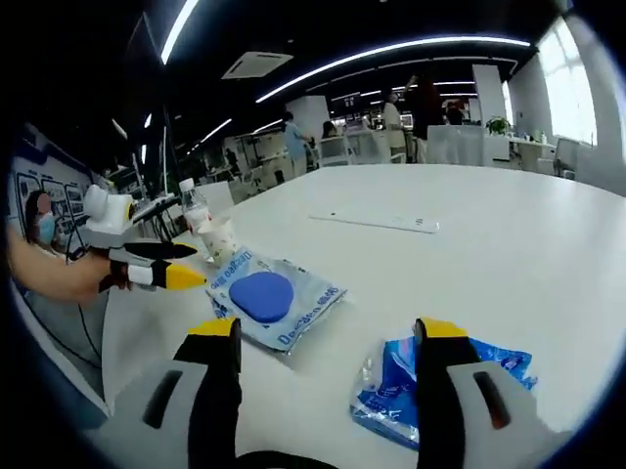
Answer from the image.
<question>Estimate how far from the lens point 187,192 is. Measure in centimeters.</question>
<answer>around 34.4 cm</answer>
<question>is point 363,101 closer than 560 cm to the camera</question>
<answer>yes</answer>
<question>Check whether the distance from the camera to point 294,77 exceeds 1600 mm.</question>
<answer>yes</answer>
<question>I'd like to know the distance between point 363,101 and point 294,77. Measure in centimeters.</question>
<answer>around 194.2 cm</answer>
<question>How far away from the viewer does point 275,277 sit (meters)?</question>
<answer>around 0.277 m</answer>
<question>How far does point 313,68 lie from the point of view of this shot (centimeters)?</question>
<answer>around 342.7 cm</answer>
